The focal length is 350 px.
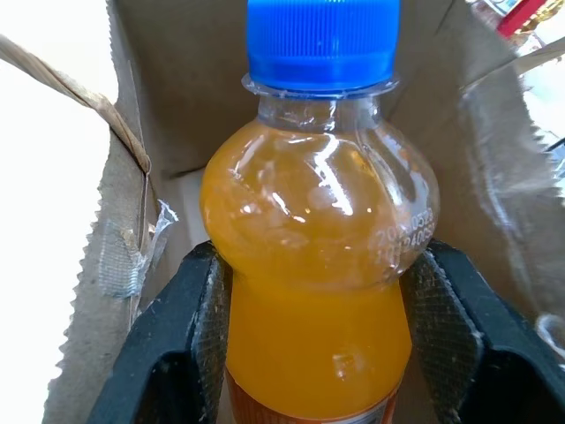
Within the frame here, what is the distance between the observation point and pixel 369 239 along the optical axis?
7.0 centimetres

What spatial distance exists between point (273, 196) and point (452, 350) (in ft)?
0.151

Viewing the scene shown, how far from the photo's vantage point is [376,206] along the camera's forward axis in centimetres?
7.1

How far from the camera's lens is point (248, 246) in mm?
74

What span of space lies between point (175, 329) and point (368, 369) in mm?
54

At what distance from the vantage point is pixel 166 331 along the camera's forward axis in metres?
0.063

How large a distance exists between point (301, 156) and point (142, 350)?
0.047 meters

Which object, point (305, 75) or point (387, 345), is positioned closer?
point (305, 75)

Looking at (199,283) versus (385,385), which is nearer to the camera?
(199,283)

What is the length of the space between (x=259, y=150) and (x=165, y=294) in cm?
3.6

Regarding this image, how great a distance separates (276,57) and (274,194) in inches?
1.03

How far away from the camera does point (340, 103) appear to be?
0.067 m

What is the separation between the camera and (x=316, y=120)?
69 mm

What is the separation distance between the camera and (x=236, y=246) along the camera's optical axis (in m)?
0.076

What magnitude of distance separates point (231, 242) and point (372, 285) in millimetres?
32

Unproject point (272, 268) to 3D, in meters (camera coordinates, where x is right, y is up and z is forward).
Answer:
(-0.001, -0.012, 0.074)

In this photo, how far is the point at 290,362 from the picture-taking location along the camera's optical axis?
3.50 inches

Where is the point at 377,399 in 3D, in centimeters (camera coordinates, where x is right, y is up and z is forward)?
(2.8, -5.2, 9.6)

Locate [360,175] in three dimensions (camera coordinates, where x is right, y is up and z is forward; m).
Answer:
(0.017, 0.007, 0.071)

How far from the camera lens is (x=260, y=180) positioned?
0.074 meters

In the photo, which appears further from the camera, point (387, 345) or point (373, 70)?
point (387, 345)
